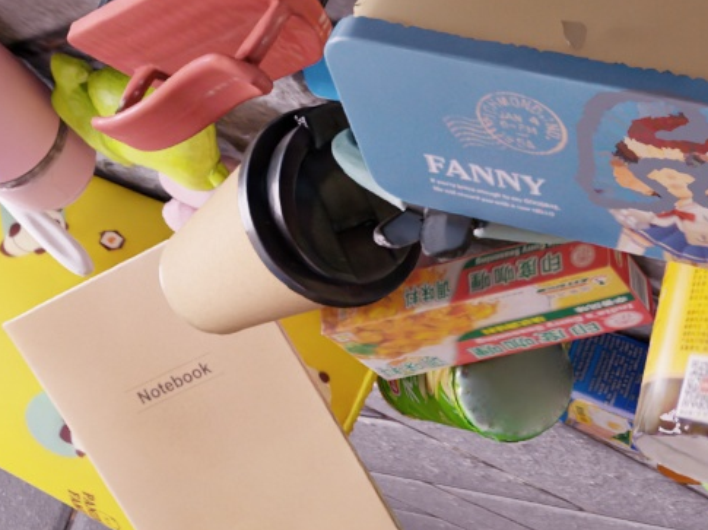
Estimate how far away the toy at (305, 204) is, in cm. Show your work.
Opposite edges: (250, 148), (412, 269)
Actual size across the line of sight ≈ 11.1 cm
Apparent size = √((412 − 250)² + (269 − 148)²) = 202 px
Focal length ≈ 1340 px
Distance = focal length × actual size / apparent size = 1340 × 11.1 / 202 = 73.6 cm
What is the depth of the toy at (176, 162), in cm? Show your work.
Opposite edges: (50, 72), (228, 174)
Actual size across the line of sight ≈ 10.2 cm
Apparent size = √((228 − 50)² + (174 − 72)²) = 205 px
Distance = focal length × actual size / apparent size = 1340 × 10.2 / 205 = 66.7 cm
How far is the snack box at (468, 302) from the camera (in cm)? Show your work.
Opposite edges: (327, 338), (643, 271)
Actual size across the line of sight ≈ 16.6 cm
Apparent size = √((643 − 327)² + (338 − 271)²) = 323 px
Distance = focal length × actual size / apparent size = 1340 × 16.6 / 323 = 68.9 cm
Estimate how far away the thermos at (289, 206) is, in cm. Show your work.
Opposite edges: (180, 316), (386, 200)
Actual size across the line of sight ≈ 11.2 cm
Apparent size = √((386 − 180)² + (316 − 200)²) = 236 px
Distance = focal length × actual size / apparent size = 1340 × 11.2 / 236 = 63.6 cm
